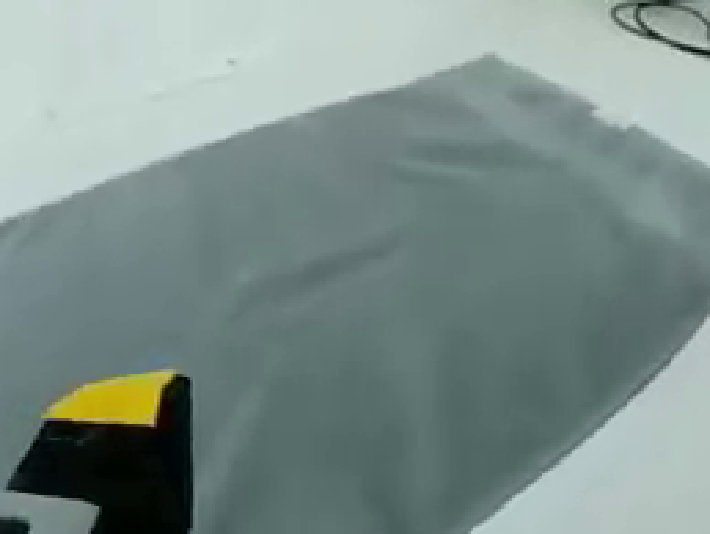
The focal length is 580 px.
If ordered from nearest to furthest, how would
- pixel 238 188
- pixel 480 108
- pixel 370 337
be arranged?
pixel 370 337, pixel 238 188, pixel 480 108

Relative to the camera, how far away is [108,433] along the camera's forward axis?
0.087 metres

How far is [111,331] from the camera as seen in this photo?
335mm

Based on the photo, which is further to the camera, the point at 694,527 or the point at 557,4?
the point at 557,4

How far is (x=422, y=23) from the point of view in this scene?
634 millimetres

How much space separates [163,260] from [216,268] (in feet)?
0.129

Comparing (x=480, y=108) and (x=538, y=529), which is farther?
(x=480, y=108)

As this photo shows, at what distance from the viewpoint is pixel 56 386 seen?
307mm

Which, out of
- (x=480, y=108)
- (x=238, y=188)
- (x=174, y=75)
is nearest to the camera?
(x=238, y=188)

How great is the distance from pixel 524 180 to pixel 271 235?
0.187m

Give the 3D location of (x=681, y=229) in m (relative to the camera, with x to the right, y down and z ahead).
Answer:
(0.225, -0.019, 0.362)

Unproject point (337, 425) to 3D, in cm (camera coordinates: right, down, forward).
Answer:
(-1.2, 7.9, 28.8)

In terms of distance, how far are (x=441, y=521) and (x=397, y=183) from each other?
0.816 ft

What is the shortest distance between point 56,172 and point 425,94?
1.122 feet

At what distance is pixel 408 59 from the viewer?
1.853ft

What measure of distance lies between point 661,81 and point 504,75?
0.171 metres

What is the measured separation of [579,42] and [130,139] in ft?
1.600

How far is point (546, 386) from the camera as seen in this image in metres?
0.291

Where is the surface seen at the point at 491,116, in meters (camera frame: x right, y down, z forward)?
(0.116, -0.128, 0.480)

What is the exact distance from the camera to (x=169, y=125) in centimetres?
49.7

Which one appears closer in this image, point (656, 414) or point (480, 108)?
point (656, 414)

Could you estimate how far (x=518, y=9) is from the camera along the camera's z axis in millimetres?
658

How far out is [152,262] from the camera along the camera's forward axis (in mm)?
376
